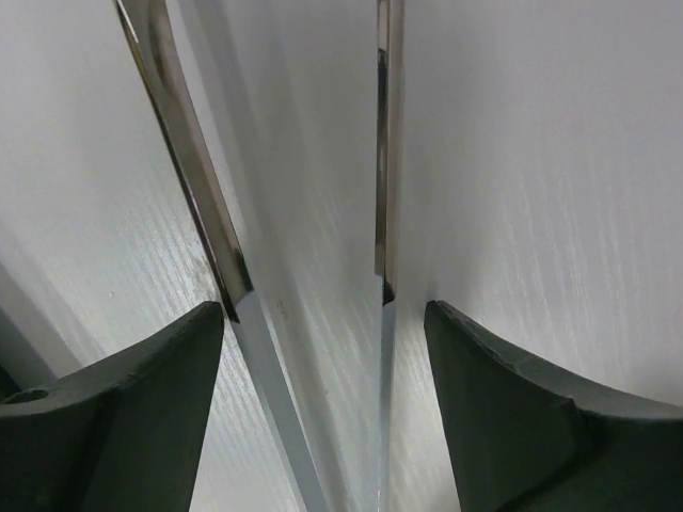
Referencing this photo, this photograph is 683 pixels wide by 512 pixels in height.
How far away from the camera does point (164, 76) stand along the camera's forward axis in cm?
12.9

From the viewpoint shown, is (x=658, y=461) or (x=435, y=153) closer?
(x=658, y=461)

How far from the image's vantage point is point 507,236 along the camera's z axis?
145 mm

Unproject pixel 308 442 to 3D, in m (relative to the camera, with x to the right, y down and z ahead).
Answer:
(-0.012, 0.070, 0.172)

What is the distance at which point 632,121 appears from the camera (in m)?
0.134

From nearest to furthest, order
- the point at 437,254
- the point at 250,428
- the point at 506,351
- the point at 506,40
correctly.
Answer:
the point at 506,351, the point at 506,40, the point at 437,254, the point at 250,428

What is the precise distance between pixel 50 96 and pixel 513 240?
0.146 m

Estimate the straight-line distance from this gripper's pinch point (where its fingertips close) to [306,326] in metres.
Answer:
0.011

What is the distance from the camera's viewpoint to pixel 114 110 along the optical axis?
133 mm

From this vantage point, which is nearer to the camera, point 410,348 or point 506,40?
point 506,40

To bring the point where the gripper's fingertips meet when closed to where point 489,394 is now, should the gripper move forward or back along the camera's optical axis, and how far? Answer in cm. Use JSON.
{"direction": "back", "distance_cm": 5.7}

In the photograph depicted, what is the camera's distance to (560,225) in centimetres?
14.4

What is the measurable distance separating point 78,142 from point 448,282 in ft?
0.401

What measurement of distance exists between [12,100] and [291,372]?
121 millimetres

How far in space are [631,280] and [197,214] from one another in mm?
139

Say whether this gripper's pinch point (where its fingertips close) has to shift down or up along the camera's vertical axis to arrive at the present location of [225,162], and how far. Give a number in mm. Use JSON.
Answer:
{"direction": "up", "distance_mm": 45}

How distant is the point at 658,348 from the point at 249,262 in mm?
140

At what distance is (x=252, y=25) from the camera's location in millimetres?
125

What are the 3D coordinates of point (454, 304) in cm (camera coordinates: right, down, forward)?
(3.7, 1.6, 15.3)

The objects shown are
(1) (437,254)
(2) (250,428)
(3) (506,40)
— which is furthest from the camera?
(2) (250,428)

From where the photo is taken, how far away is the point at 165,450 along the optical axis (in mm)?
96

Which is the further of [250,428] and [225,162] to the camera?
[250,428]

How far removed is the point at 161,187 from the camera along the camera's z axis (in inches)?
5.52

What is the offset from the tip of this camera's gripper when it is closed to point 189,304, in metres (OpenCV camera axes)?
(-0.045, -0.001, 0.004)

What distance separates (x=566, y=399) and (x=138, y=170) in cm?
12.7

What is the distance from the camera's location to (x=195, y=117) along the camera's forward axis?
0.438ft

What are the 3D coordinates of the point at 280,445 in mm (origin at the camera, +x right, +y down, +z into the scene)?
(-23, 71, 172)
